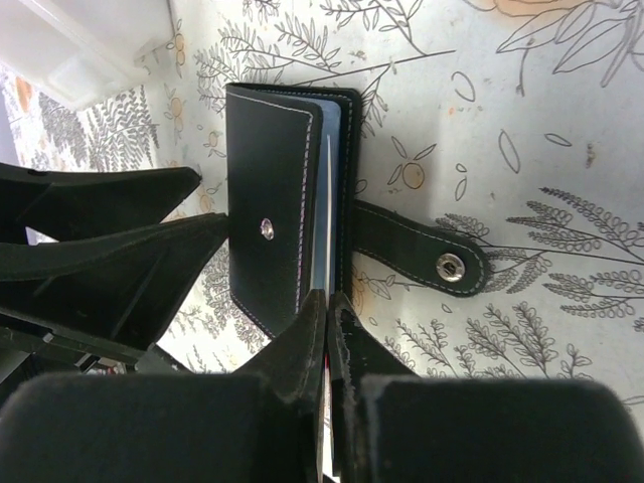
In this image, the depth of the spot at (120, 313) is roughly 204 millimetres.
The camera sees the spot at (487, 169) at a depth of 133 millimetres.
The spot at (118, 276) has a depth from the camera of 199 millimetres.
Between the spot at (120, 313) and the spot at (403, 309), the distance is 131 millimetres.
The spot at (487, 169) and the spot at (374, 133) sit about 46 millimetres from each other.
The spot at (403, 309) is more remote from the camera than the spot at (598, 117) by 61 millimetres.
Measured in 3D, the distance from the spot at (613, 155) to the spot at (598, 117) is 10 millimetres.
